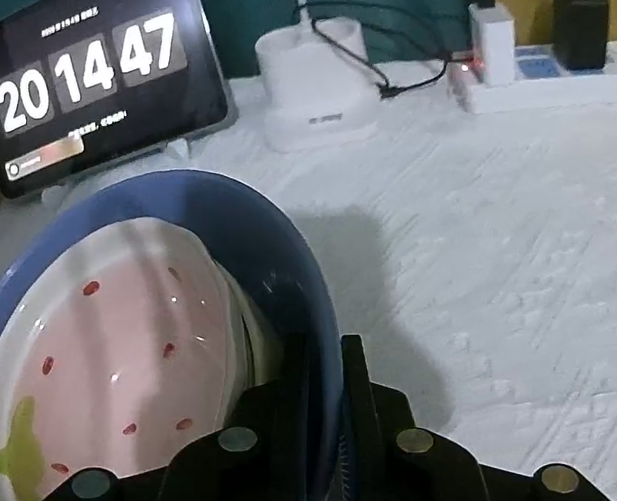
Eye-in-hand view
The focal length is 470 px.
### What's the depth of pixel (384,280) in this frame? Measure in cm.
Estimated at 27.1 centimetres.

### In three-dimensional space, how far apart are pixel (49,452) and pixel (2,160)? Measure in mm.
About 344 millimetres, straight-line.

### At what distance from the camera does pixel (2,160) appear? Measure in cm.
Somewhere near 37.9 centimetres.

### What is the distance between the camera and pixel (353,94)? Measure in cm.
Somewhere near 38.1 centimetres.

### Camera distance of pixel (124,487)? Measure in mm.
71 millimetres or so.

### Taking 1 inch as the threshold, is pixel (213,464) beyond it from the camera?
Yes.

